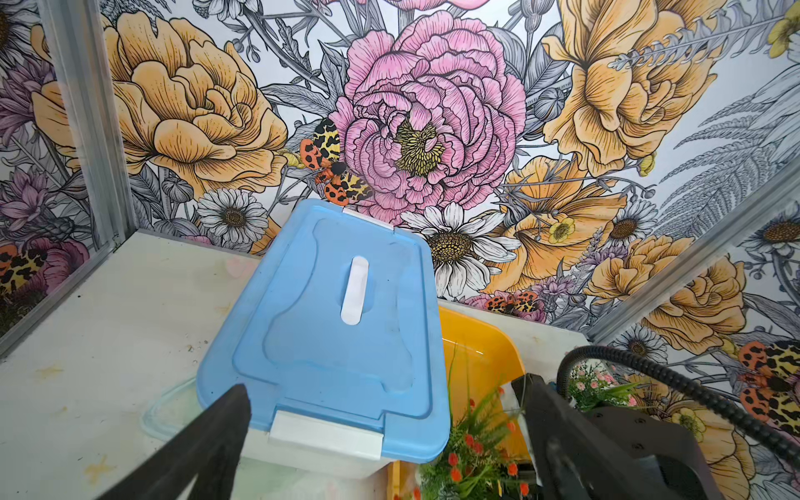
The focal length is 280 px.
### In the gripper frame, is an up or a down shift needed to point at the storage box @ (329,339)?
down

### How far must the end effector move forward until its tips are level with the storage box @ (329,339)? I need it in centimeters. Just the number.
15.9

